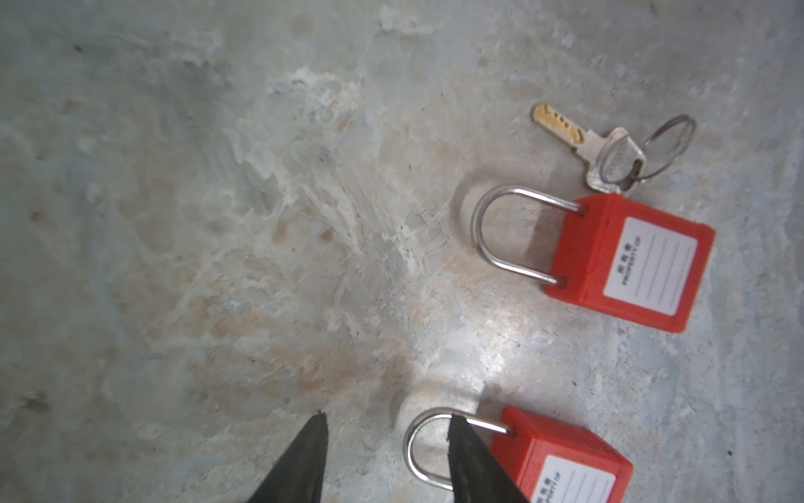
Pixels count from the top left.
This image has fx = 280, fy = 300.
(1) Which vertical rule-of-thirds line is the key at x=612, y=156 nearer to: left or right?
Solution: right
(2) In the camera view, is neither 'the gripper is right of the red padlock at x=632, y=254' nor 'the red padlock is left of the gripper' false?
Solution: no
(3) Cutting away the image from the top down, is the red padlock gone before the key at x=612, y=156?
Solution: no
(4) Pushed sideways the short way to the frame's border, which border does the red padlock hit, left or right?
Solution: right
